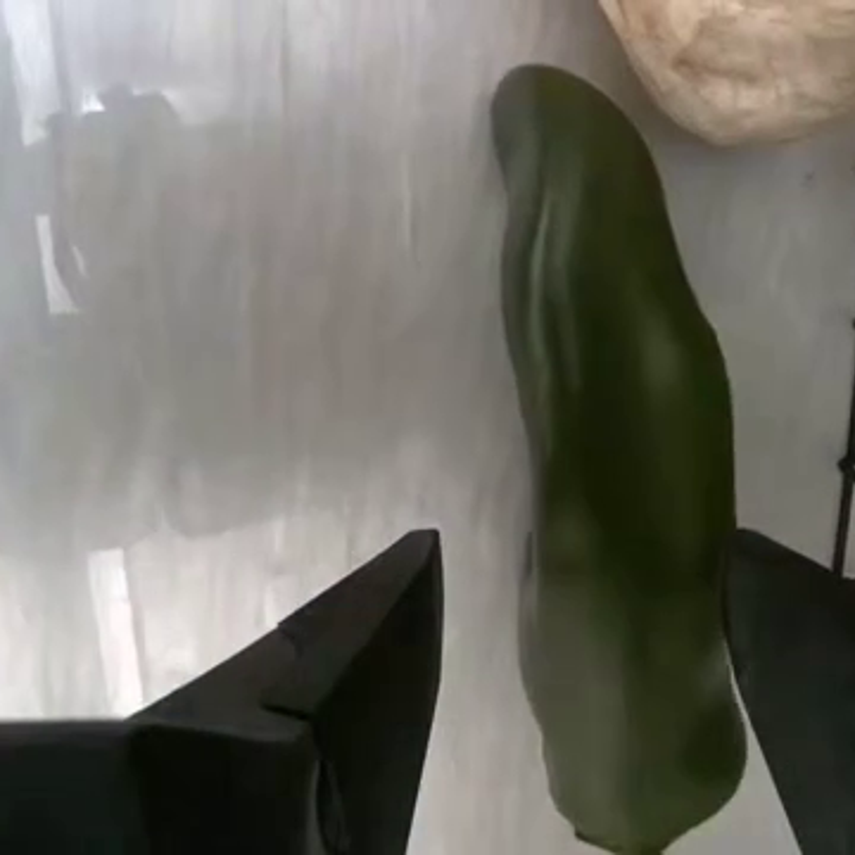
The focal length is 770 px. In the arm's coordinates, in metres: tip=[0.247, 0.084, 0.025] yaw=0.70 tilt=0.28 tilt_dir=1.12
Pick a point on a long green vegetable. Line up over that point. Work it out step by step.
Long green vegetable: at (621, 583)
Spot straight below the gripper: (580, 567)
Offset right in the picture ≈ 0.006 m
Offset up in the picture ≈ -0.002 m
Picture right, in the arm's axes = (cos(yaw), sin(yaw)) = (cos(0.70), sin(0.70)) = (0.765, 0.644)
Picture up, in the arm's axes = (-sin(yaw), cos(yaw)) = (-0.644, 0.765)
Move = offset right × picture right + offset up × picture up = 0.006 × (0.765, 0.644) + (-0.002) × (-0.644, 0.765) = (0.006, 0.002) m
Goal = tip + move = (0.247, 0.084) + (0.006, 0.002) = (0.253, 0.086) m
Length of the move = √(0.006² + 0.002²) = 0.006 m
Lined up before the move (within 0.02 m)? 0.006 < 0.02, so yes
